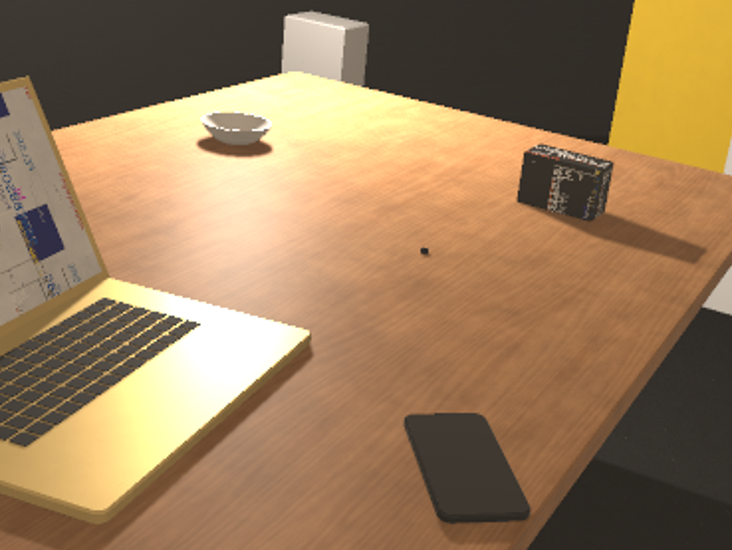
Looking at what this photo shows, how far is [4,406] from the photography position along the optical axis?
3.085 ft

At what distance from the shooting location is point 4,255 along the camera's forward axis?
3.537ft

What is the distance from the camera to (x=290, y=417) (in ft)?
3.235

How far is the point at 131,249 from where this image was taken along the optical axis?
4.295ft

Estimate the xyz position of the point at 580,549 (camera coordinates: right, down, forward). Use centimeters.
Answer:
(42.4, 54.2, 215.9)

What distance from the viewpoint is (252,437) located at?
37.42 inches

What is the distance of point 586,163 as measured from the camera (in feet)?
5.117

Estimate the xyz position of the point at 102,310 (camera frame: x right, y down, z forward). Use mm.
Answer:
(-259, 36, 1124)

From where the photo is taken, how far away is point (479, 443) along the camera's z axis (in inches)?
37.63

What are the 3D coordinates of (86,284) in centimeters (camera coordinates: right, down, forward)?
(-28.5, 1.0, 116.7)

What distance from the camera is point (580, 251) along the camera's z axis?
4.754 feet

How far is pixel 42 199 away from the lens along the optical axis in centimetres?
113.7

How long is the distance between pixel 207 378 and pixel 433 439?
21.5 centimetres
